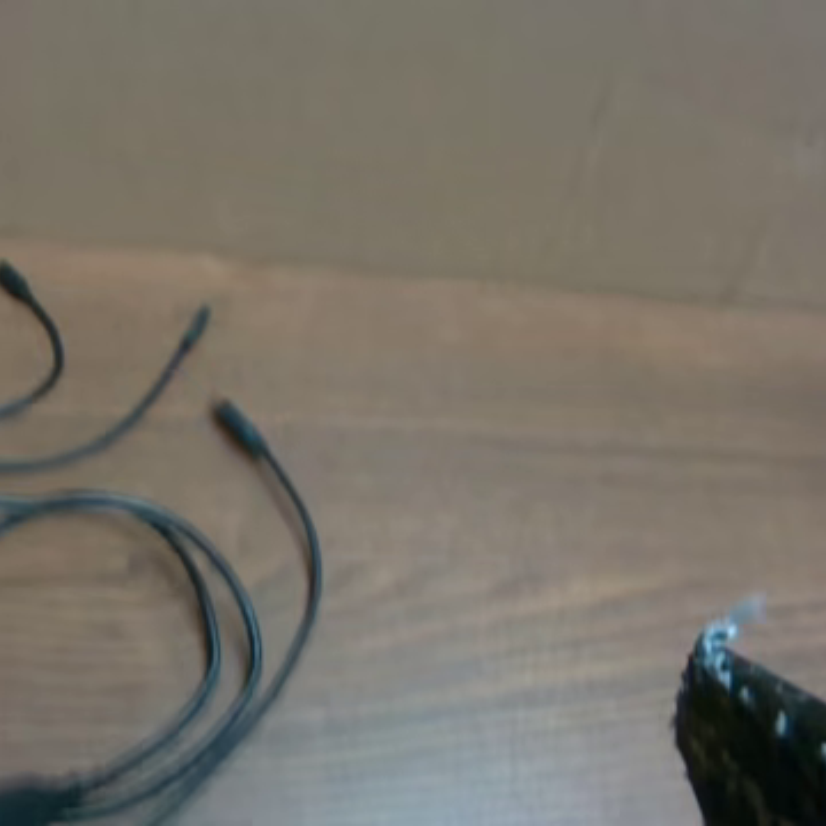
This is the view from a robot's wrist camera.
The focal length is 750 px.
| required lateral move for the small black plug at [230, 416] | left |
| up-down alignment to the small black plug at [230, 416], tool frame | down by 9.8 centimetres |
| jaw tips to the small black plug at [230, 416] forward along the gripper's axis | 27.4 centimetres |
